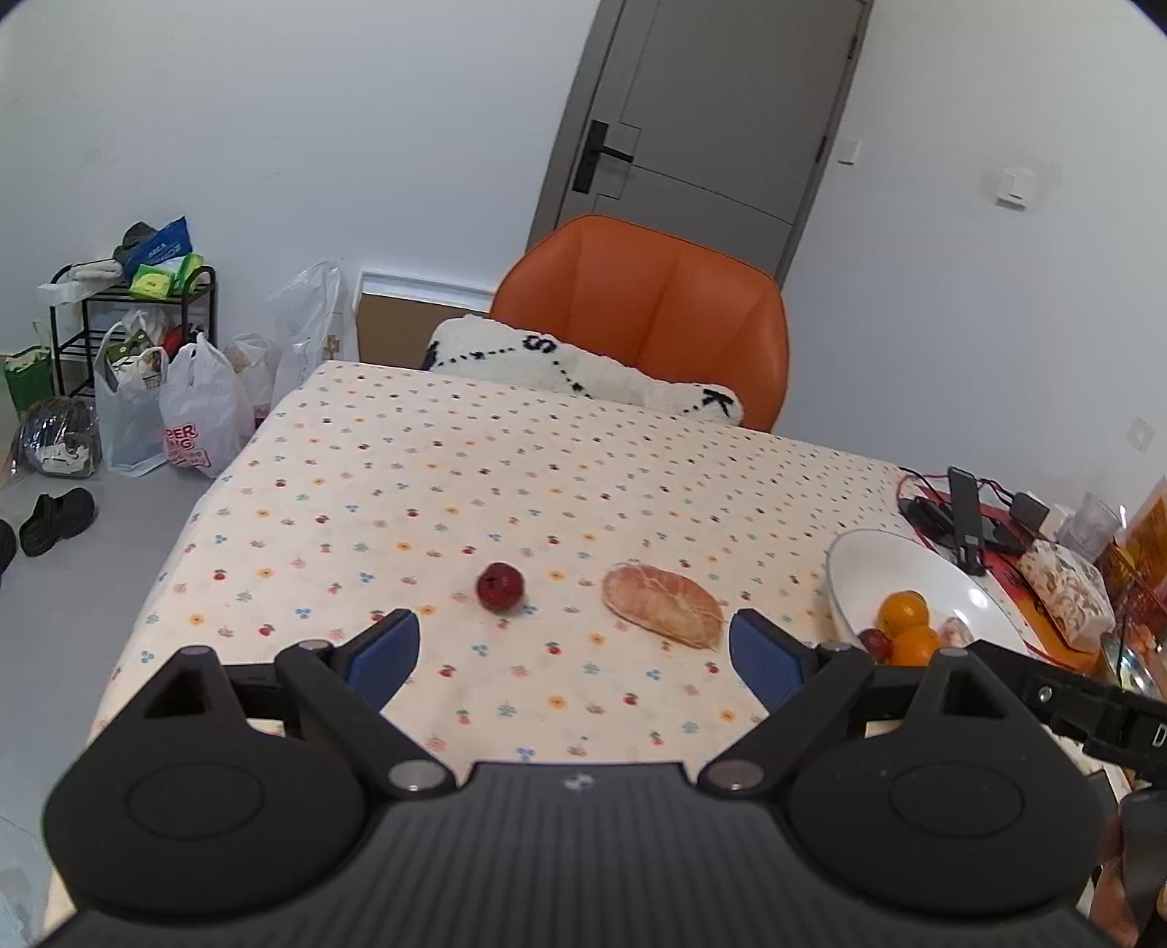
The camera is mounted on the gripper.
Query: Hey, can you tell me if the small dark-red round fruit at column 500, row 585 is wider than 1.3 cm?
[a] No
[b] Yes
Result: b
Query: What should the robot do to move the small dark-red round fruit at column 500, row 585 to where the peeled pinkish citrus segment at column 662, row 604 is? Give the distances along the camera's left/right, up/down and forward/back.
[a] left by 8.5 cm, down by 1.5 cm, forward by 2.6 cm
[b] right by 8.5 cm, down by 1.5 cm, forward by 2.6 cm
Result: b
